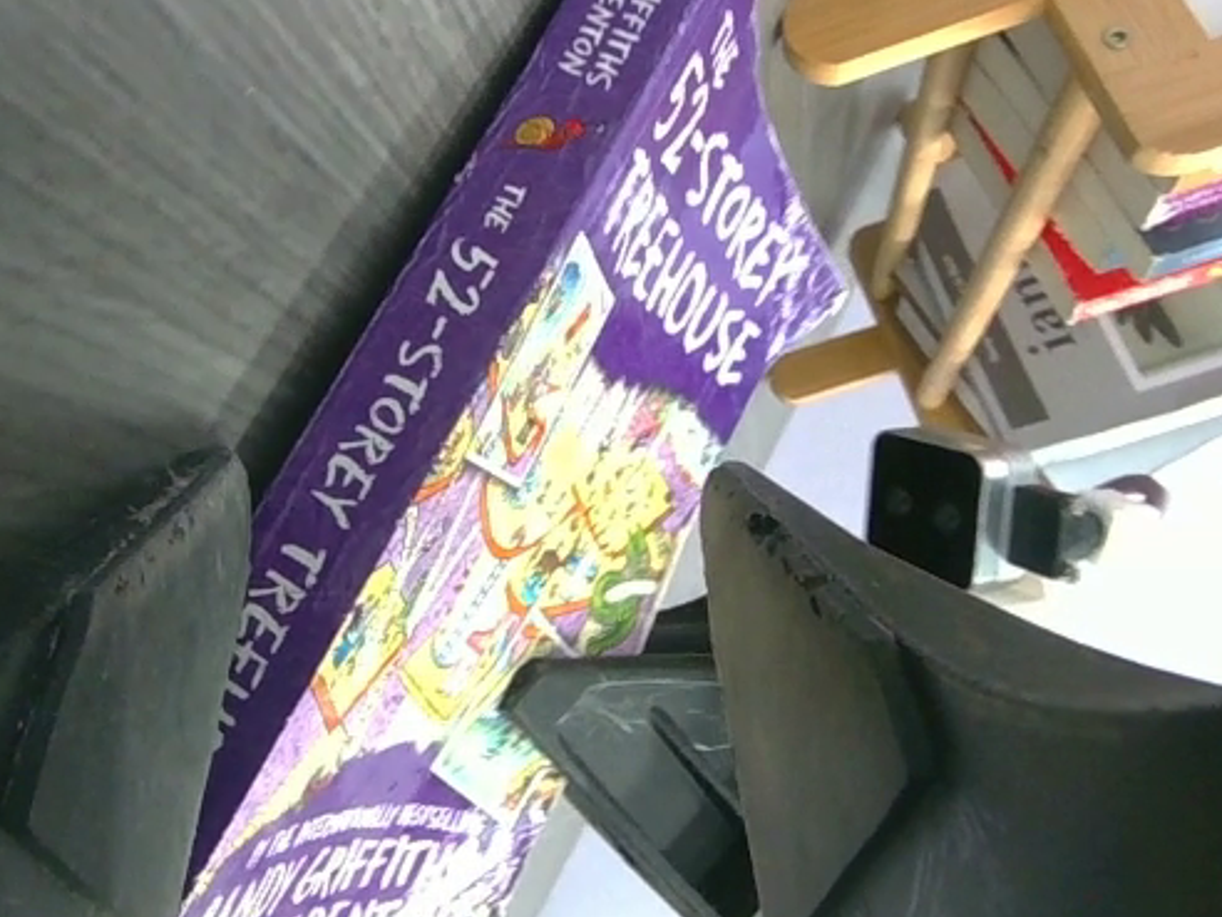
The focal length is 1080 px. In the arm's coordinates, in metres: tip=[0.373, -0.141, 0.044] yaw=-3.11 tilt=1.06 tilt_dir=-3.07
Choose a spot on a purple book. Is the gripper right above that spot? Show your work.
Purple book: at (475, 518)
Spot straight below the gripper: (407, 440)
Gap right in the image: about 0.009 m
Gap up in the image: about -0.028 m
Image right, in the arm's axes = (cos(yaw), sin(yaw)) = (cos(-3.11), sin(-3.11)) = (-1.000, -0.032)
Image up, in the arm's axes = (-sin(yaw), cos(yaw)) = (0.032, -1.000)
Move = gap right * image right + gap up * image up = 0.009 * (-1.000, -0.032) + (-0.028) * (0.032, -1.000) = (-0.010, 0.028) m
Target = tip + move = (0.373, -0.141) + (-0.010, 0.028) = (0.363, -0.113) m
Distance to move = sqrt((-0.010)^2 + 0.028^2) = 0.030 m
Lined up (within 0.02 m)? 0.030 >= 0.02, so no
